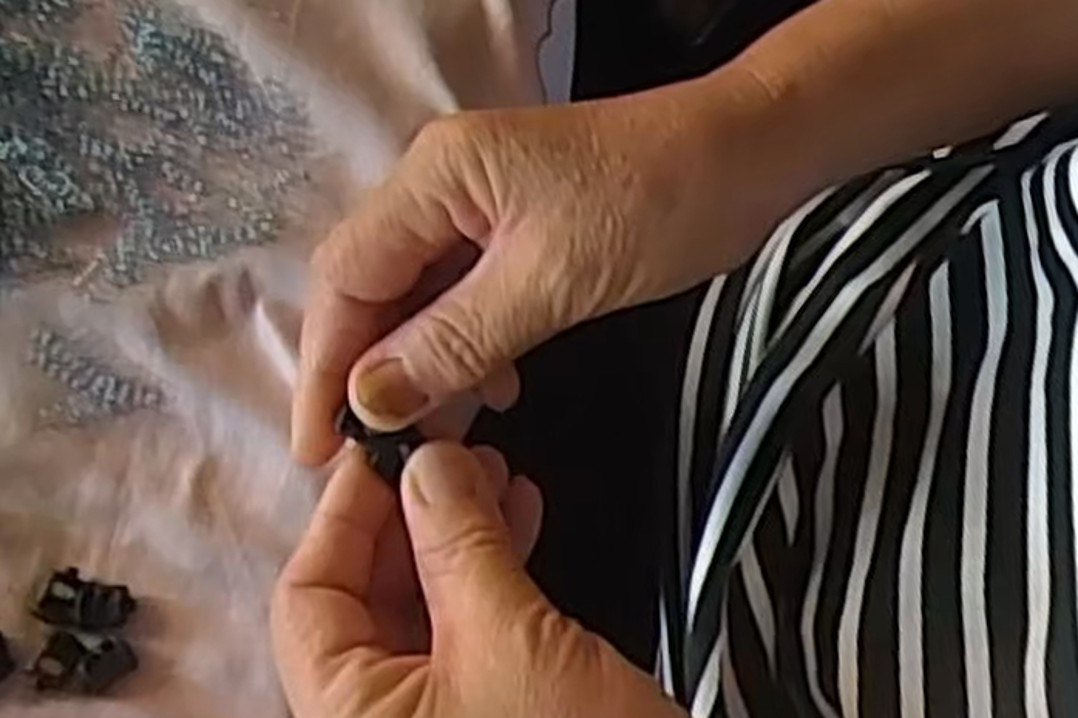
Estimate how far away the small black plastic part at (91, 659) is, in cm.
34.2
